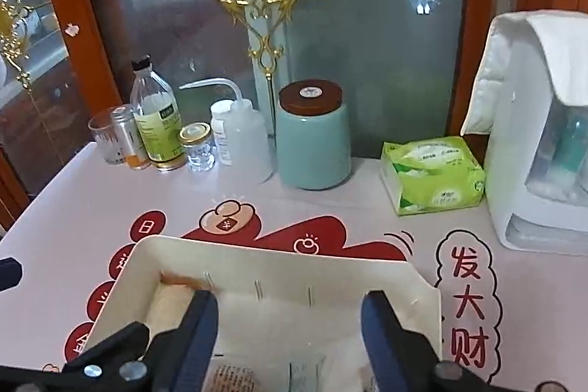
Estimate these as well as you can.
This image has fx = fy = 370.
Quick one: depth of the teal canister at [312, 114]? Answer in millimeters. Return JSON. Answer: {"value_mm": 473}
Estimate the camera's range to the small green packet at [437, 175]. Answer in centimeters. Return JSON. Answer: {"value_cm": 46.1}
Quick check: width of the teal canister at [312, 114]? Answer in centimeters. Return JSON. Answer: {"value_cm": 10.2}
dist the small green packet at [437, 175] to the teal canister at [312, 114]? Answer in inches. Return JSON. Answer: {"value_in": 7.2}
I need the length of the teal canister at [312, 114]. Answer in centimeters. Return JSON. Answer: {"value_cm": 15.9}
